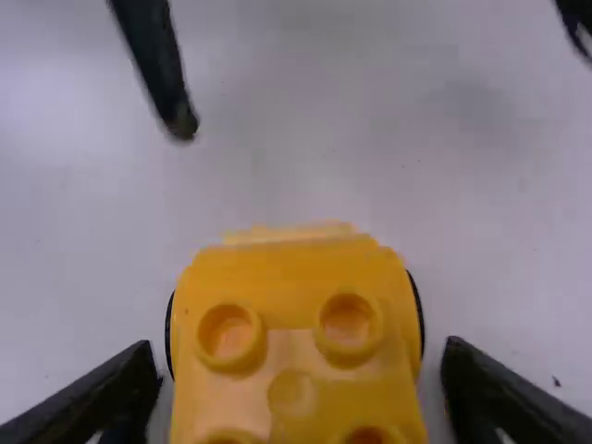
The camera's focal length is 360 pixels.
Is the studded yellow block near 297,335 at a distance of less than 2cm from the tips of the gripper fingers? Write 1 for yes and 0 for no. 0
